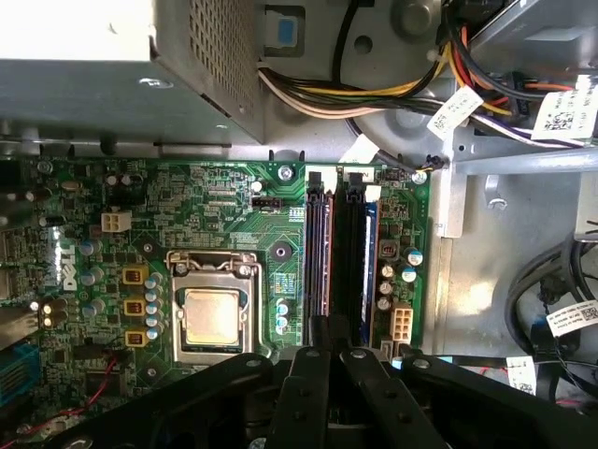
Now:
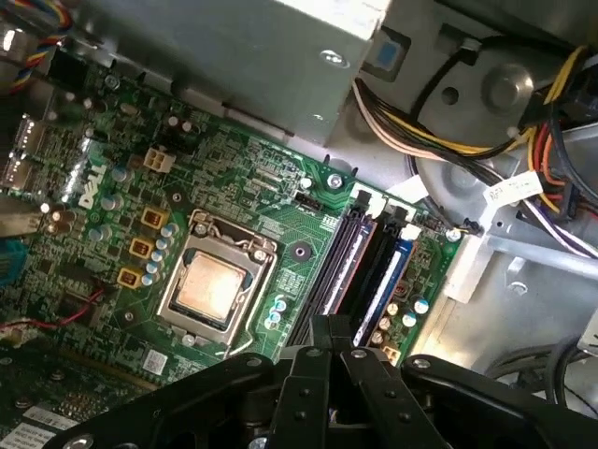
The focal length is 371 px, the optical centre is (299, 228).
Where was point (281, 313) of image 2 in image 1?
[287, 316]
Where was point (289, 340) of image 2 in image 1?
[304, 338]
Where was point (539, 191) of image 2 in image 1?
[480, 102]
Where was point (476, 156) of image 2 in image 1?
[410, 93]
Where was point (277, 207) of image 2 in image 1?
[242, 219]
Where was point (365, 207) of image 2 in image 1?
[320, 186]
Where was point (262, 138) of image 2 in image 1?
[201, 161]
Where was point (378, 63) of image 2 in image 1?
[281, 43]
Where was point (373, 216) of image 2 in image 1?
[332, 192]
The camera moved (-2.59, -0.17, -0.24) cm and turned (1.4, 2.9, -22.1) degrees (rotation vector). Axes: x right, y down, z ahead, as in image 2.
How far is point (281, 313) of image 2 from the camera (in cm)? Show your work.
Same point in image 1: (287, 316)
Lens distortion: small
With the camera's turn undone = (287, 316) rotated by (-1.4, -2.9, 22.1) degrees = (234, 311)
Parallax in x = 234 - 281 = -47 px
Pixels from centre = 234 - 299 = -65 px
Depth = (focal length * move right - pixels from centre * move ahead) / parallax = (371 * (-2.59) - (-65) * (-0.24)) / (-47) = (-960.89 - 15.6) / (-47) = -976.49 / (-47) = 20.8 cm
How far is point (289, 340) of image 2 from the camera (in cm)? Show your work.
Same point in image 1: (304, 338)
Lens distortion: small
With the camera's turn undone = (304, 338) rotated by (-1.4, -2.9, 22.1) degrees = (242, 338)
Parallax in x = 242 - 289 = -47 px
Pixels from centre = 242 - 299 = -57 px
Depth = (focal length * move right - pixels from centre * move ahead) / parallax = (371 * (-2.59) - (-57) * (-0.24)) / (-47) = (-960.89 - 13.68) / (-47) = -974.57 / (-47) = 20.7 cm
